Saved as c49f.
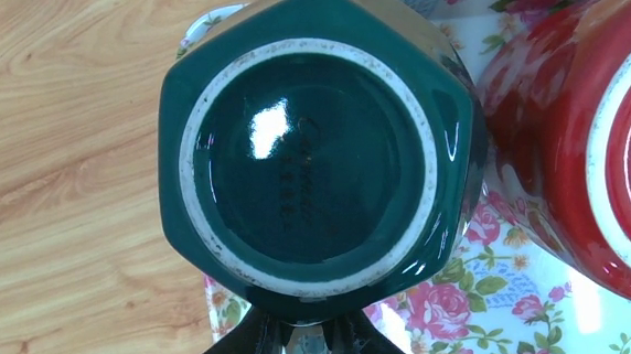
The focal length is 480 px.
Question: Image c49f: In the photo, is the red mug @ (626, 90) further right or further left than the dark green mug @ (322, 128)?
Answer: Right

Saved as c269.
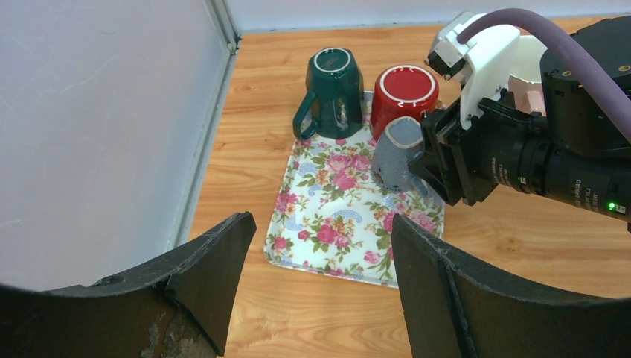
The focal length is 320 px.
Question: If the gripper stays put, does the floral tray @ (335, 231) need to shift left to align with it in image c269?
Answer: Yes

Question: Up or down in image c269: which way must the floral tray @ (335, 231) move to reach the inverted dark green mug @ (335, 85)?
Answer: Up

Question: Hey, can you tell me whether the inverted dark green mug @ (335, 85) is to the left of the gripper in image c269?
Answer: No

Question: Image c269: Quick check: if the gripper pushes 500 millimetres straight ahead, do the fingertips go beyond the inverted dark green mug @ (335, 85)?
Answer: Yes

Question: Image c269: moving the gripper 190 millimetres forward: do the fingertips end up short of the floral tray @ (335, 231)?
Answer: No

